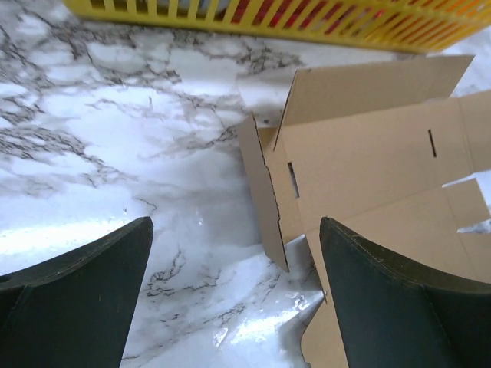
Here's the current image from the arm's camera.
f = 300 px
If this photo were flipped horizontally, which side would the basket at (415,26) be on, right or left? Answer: Left.
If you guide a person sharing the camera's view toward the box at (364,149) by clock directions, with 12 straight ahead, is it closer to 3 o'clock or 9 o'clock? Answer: 3 o'clock.
